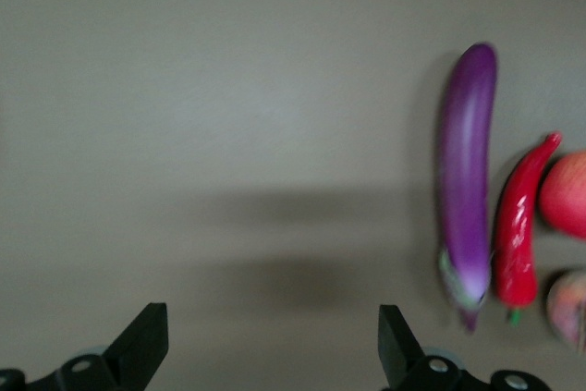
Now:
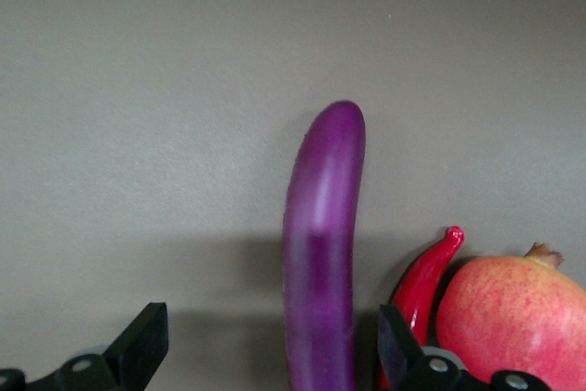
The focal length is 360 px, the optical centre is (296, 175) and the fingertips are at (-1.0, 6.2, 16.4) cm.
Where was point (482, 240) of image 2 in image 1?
[575, 140]
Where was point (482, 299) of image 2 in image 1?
[580, 174]
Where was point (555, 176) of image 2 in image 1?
out of view
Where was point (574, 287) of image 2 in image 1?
out of view
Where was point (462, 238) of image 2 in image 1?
[560, 138]
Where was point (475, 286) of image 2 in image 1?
[575, 166]
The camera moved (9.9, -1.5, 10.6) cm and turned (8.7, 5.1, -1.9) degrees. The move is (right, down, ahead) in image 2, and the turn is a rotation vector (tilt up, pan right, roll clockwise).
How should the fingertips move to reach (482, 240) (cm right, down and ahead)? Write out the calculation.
In image 1: (575, 140)
Lens distortion: too large to triangulate
Depth by eye ≈ 23.9 cm
Right of the camera = (x - centre x) · depth / focal length = (482 - 296) · 23.9 / 360 = 12.3 cm
Down from the camera = (y - centre y) · depth / focal length = (240 - 175) · 23.9 / 360 = 4.3 cm
From the fingertips = (right, down, depth) - fingertips = (12.3, 4.3, 23.9) - (-1.0, 6.2, 16.4) = (13.3, -1.9, 7.5) cm
Between the fingers? no
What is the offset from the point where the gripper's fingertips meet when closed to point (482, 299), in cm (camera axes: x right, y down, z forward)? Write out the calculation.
In image 1: (580, 174)
Lens distortion: small
Corrected for the turn = (580, 174) rotated by (-8.7, -5.1, 1.9) degrees = (533, 236)
Shift in y = 236 - 299 = -63 px
Pixels from centre = 236 - 175 = 61 px
Depth = (focal length · move down - pixels from centre · move ahead) / shift = (360 · (-1.5) - 61 · 10.6) / (-63) = (-540 - 646.6) / (-63) = -1186.6 / (-63) = 18.8 cm
Right of the camera ≈ 9.8 cm
Down from the camera ≈ 6.6 cm
From the fingertips = (right, down, depth) - fingertips = (9.8, 6.6, 18.8) - (-1.0, 6.2, 16.4) = (10.8, 0.4, 2.4) cm
Between the fingers? no
